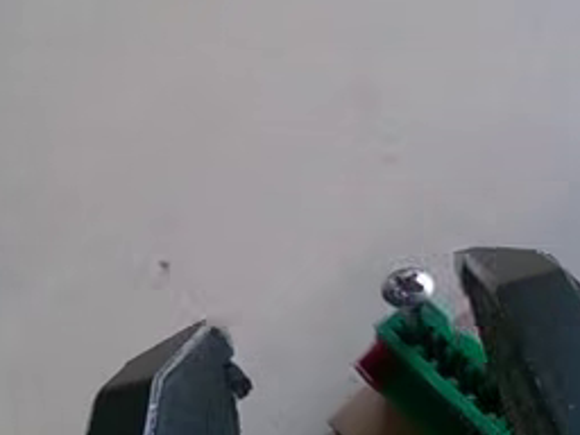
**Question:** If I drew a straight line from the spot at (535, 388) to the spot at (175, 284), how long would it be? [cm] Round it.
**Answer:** 10 centimeters

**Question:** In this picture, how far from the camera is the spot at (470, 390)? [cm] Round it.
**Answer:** 10 centimeters

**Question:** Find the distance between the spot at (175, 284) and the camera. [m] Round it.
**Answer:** 0.16 meters

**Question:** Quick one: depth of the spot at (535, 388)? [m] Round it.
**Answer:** 0.07 meters

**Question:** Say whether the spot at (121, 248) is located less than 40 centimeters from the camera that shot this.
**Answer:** yes

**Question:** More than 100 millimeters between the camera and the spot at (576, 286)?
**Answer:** no

